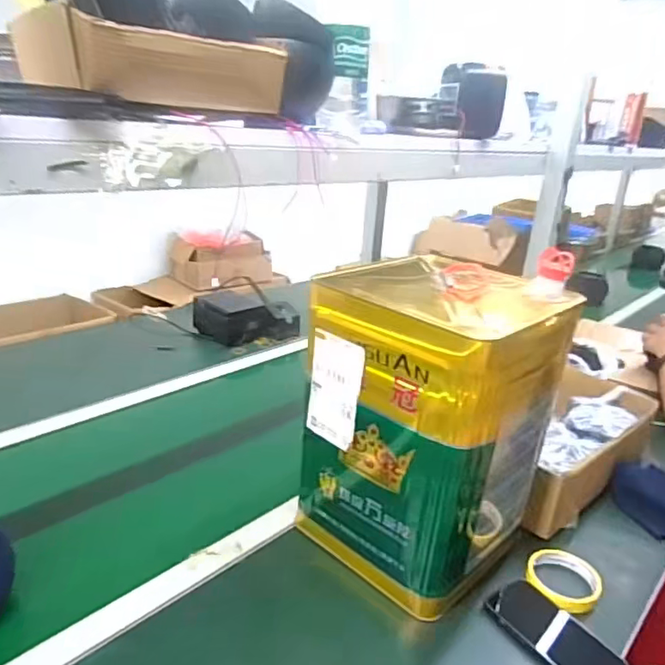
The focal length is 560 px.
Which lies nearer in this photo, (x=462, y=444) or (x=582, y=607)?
(x=462, y=444)

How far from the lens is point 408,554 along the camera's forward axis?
0.615m

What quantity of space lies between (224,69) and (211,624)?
1.911ft

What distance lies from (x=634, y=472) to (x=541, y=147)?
651mm

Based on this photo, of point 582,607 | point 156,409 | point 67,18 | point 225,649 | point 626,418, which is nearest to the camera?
point 67,18

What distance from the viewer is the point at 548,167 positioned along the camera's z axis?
1145mm

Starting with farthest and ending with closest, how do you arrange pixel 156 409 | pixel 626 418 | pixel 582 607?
pixel 156 409
pixel 626 418
pixel 582 607

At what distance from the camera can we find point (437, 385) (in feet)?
1.753

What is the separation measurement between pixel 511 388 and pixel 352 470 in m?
0.209

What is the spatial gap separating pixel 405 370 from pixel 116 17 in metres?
0.398

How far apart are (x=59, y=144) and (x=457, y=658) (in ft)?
2.059

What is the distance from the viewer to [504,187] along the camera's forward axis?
9.105ft

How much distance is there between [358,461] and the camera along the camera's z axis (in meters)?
0.628

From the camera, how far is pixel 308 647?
1.968 ft

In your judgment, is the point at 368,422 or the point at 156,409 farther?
the point at 156,409

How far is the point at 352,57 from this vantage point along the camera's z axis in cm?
69.5

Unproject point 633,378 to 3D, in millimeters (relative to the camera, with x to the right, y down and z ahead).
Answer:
(754, 117, 1392)

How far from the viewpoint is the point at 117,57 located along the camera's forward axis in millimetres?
494

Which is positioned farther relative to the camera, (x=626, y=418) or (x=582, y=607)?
(x=626, y=418)

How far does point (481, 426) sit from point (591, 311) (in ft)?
5.659

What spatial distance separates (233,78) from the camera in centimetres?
56.9

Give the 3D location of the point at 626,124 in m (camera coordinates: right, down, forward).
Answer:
(0.844, -0.593, 1.633)

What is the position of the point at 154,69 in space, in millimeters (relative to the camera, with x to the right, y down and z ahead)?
(-160, -236, 520)
